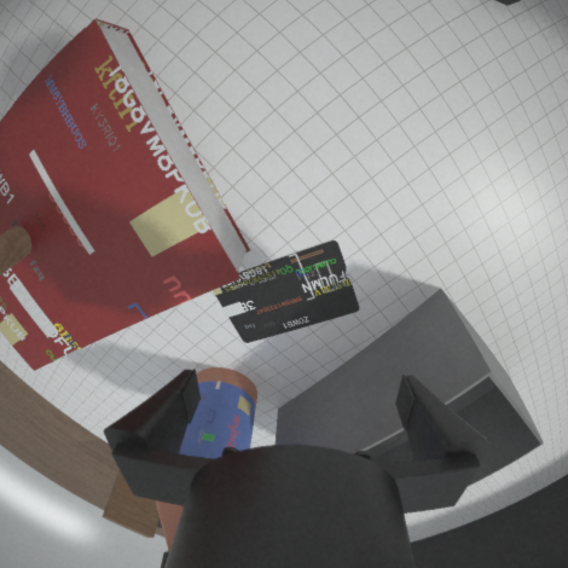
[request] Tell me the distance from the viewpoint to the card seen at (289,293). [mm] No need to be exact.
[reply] 204 mm
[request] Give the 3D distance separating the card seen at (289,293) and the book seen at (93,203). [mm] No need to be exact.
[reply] 128 mm
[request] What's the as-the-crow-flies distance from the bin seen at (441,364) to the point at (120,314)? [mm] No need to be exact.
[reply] 190 mm
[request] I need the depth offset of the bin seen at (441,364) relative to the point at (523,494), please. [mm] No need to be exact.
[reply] -261 mm
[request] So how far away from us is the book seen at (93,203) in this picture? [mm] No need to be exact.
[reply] 142 mm
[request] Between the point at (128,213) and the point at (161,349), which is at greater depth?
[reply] The point at (161,349)
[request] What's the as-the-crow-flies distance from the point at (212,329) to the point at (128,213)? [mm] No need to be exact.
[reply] 107 mm
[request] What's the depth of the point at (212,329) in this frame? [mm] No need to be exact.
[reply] 223 mm
